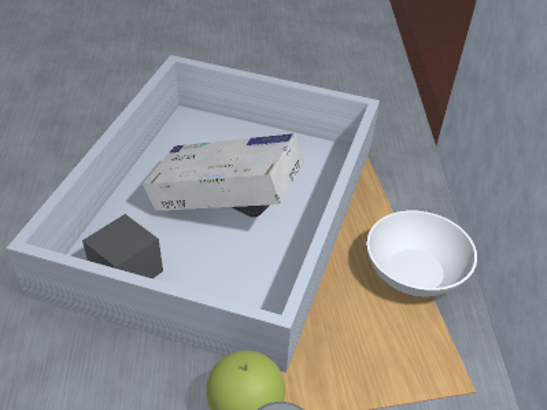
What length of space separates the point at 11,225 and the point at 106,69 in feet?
1.171

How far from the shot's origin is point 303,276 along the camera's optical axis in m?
0.644

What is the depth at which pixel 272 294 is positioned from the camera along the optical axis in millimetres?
718

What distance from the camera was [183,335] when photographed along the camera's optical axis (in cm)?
66.0

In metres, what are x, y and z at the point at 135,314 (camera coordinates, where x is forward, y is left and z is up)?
(0.663, 0.143, -0.113)

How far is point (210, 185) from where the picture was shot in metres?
0.737

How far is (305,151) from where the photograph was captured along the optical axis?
2.987ft

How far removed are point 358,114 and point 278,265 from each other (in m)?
0.259

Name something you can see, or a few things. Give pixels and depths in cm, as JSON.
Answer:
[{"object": "box", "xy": [225, 173], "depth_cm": 73.1}, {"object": "block", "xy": [125, 247], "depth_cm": 69.1}, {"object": "bowl", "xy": [421, 252], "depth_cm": 77.2}]

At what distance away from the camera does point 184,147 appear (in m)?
0.824

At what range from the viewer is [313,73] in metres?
1.068

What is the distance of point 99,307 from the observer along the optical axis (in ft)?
2.218

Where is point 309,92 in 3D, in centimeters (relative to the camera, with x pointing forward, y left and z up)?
(89.2, -4.8, 14.9)
